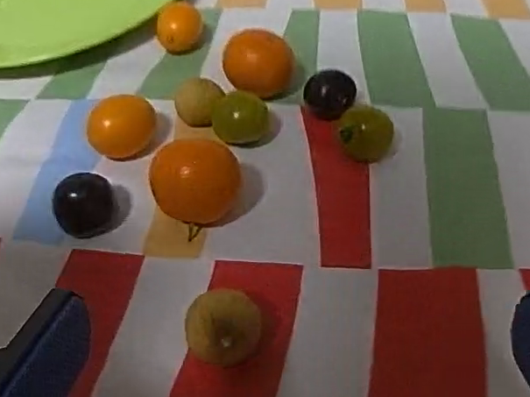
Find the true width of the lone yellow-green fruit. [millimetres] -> 28 millimetres
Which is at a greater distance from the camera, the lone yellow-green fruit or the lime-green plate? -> the lime-green plate
